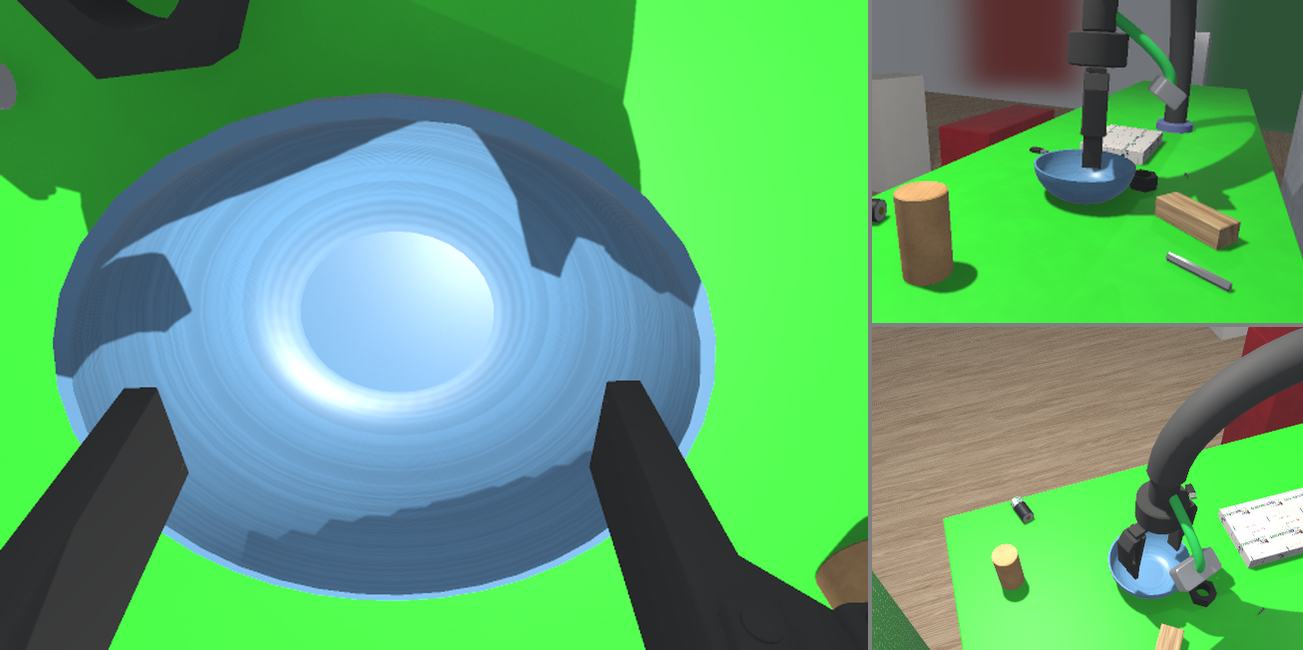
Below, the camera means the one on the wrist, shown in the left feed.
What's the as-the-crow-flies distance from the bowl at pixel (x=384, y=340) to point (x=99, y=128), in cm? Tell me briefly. About 8.7 cm apart.
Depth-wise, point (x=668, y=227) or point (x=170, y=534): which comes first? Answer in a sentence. That's point (x=668, y=227).
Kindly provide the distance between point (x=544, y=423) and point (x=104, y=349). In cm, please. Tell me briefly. Approximately 11.6 cm.
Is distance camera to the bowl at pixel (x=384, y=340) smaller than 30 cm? yes
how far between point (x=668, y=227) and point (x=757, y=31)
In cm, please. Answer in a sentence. That's roughly 6.2 cm.
